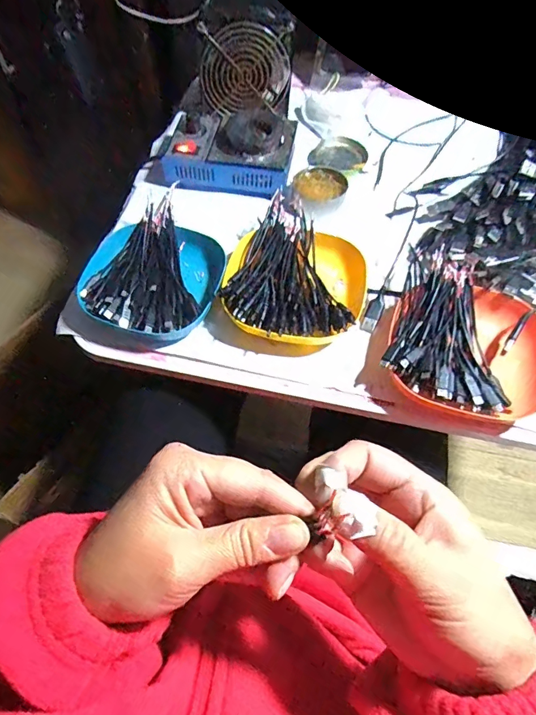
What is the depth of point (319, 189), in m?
0.51
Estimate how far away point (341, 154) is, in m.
0.55
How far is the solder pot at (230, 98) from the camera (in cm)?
53.4
